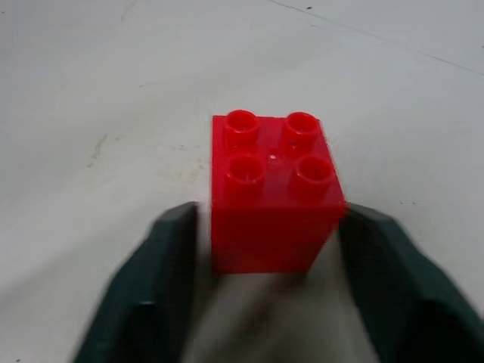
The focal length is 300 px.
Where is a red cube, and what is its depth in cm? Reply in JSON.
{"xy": [277, 198], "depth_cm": 7.2}
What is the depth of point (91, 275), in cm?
9.2
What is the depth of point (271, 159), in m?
0.081
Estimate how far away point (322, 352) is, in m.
0.082
